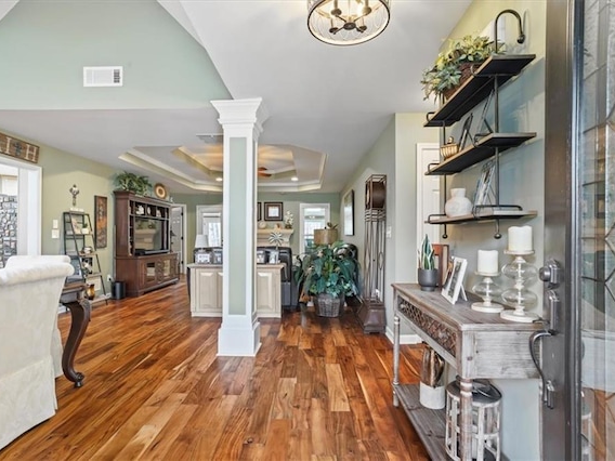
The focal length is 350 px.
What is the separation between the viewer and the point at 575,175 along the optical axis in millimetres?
1061

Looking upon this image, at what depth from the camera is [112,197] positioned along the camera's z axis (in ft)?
21.3

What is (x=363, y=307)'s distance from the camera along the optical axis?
14.3ft

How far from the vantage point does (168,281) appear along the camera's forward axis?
7.59m

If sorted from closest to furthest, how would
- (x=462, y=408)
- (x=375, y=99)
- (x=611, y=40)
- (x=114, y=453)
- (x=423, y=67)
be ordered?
(x=611, y=40) → (x=462, y=408) → (x=114, y=453) → (x=423, y=67) → (x=375, y=99)

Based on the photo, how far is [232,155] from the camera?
3342 mm

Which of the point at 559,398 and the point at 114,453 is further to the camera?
the point at 114,453

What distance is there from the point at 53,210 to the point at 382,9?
5357mm

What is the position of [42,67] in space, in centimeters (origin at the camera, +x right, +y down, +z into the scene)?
(-271, -166, 352)

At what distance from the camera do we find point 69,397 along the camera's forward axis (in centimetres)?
238

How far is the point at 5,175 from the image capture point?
23.1 ft

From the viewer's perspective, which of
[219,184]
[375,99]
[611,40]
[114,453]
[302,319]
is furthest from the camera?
[219,184]

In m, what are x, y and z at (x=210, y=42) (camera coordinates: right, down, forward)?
(-0.66, -1.27, 2.36)

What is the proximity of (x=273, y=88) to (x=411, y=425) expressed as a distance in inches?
106

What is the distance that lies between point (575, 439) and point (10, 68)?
5108mm

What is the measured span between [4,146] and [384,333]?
16.7ft

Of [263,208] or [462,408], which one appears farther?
[263,208]

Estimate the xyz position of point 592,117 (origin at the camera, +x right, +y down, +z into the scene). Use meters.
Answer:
(0.84, -0.33, 1.05)

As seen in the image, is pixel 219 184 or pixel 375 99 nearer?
pixel 375 99

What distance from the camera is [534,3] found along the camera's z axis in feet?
4.68

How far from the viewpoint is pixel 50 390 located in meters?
2.11

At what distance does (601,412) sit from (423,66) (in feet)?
7.71

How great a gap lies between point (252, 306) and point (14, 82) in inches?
132
